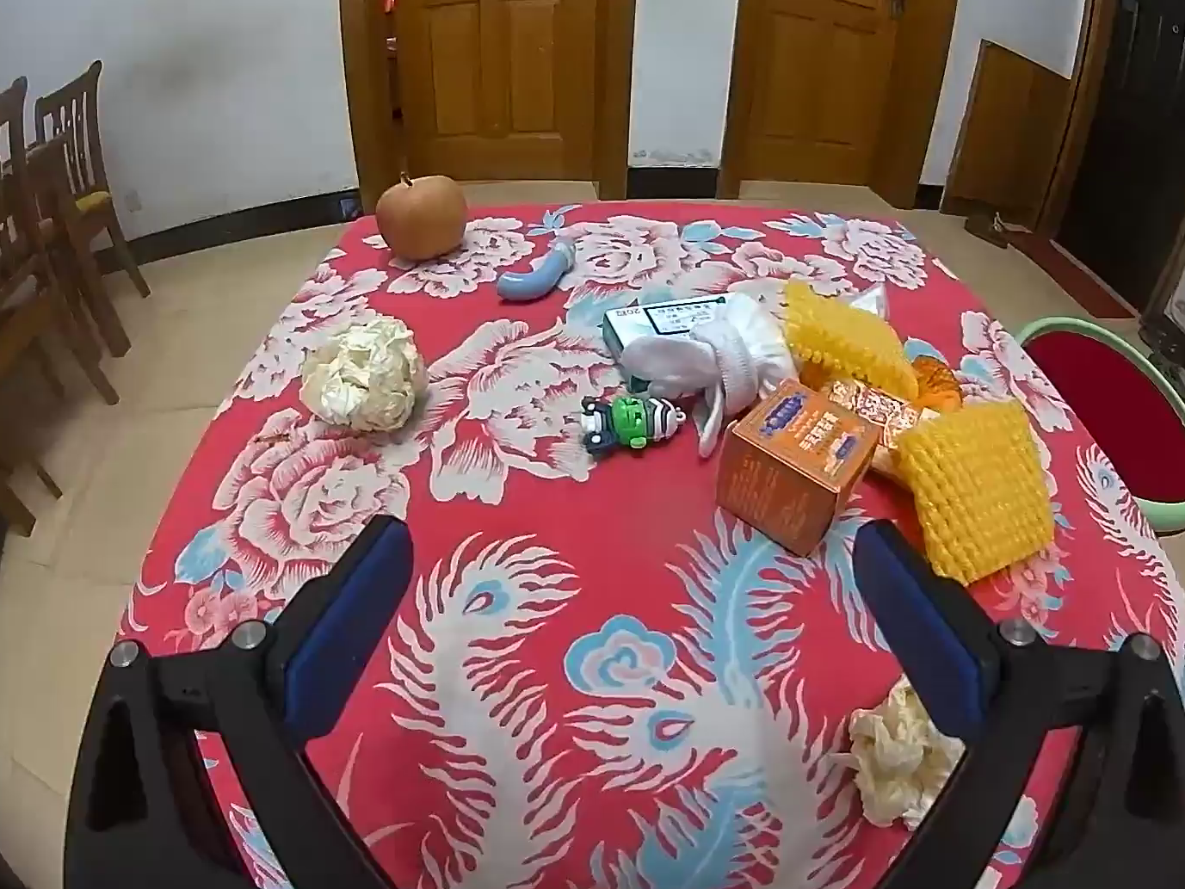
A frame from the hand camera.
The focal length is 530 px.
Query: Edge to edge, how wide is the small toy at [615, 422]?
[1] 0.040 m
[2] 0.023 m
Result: 2
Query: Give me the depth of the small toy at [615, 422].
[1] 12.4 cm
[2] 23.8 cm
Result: 2
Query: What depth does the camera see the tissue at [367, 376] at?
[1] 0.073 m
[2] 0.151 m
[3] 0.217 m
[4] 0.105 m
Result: 3
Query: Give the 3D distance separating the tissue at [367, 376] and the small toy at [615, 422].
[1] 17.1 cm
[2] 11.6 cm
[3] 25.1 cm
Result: 2
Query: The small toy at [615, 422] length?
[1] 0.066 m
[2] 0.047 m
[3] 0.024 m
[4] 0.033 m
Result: 2
